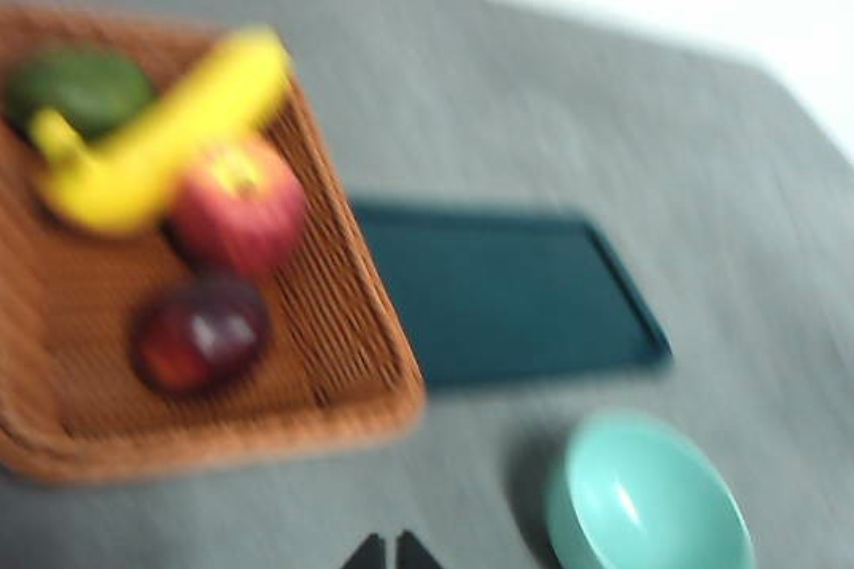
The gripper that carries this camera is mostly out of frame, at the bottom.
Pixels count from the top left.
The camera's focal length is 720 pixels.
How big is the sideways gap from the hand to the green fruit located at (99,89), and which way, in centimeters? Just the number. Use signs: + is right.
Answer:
-15.8
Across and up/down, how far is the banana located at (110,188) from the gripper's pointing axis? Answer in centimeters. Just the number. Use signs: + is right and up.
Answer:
[-13.8, 3.5]
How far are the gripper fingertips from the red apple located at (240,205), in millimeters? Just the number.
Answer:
281
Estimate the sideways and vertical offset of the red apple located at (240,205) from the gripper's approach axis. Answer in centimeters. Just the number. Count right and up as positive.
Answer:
[-7.8, 2.6]
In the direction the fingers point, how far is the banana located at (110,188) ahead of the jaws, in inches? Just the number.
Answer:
10.2
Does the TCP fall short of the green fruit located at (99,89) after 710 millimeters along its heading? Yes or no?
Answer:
No.
